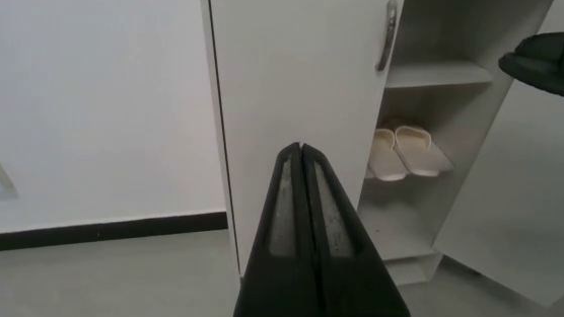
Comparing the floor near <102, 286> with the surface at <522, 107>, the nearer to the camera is the surface at <522, 107>.
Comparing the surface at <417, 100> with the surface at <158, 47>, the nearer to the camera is the surface at <158, 47>.
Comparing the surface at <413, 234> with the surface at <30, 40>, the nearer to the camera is the surface at <30, 40>.
